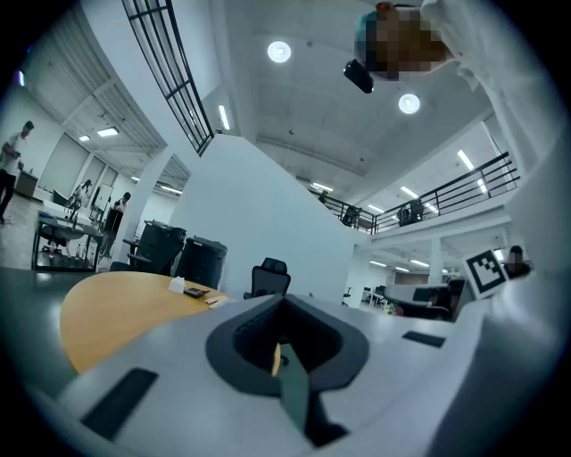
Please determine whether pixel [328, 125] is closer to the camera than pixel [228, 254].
no
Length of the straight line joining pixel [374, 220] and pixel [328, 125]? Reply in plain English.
Looks like 3.61m.
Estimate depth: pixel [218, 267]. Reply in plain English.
It's 1.75m away.
